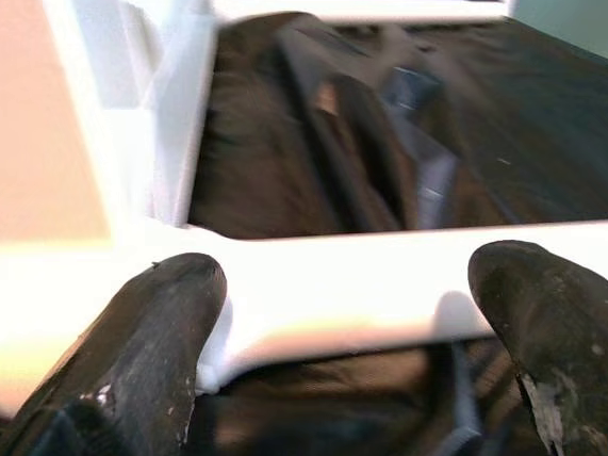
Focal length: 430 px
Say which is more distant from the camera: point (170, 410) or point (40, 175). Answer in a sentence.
Comparing point (40, 175) and point (170, 410), the more distant object is point (40, 175).
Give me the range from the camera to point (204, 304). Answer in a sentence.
Point (204, 304) is at a depth of 8.8 centimetres.
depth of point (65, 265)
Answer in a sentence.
Along the camera's viewing axis, point (65, 265) is 10.7 centimetres out.
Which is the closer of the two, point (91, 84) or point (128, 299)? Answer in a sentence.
Between point (91, 84) and point (128, 299), the one more in the foreground is point (128, 299).
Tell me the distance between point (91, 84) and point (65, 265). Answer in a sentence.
The segment joining point (91, 84) and point (65, 265) has a length of 4.5 centimetres.
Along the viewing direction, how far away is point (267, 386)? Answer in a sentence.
The distance from the camera to point (267, 386) is 12.8 centimetres.
